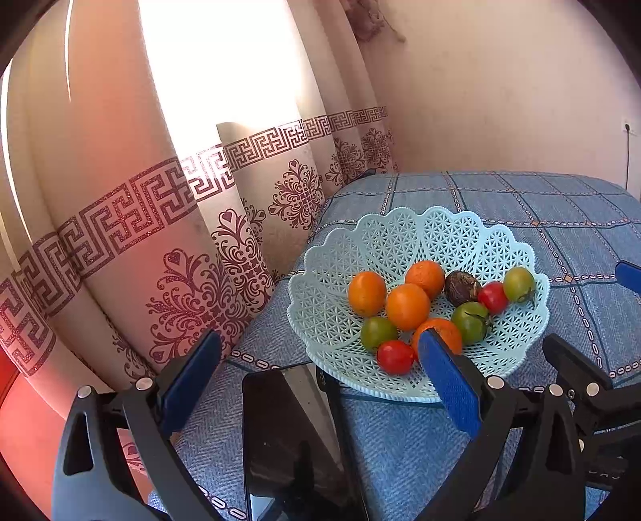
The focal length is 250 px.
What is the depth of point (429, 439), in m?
0.116
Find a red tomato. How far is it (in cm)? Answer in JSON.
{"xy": [395, 357], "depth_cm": 15.1}
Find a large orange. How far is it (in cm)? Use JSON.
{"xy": [408, 303], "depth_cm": 17.2}
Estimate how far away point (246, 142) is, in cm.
37.7
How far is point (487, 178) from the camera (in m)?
0.424
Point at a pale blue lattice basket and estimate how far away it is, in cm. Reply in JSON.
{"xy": [386, 245], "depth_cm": 26.6}
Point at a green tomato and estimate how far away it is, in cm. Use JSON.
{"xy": [377, 330], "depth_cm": 17.6}
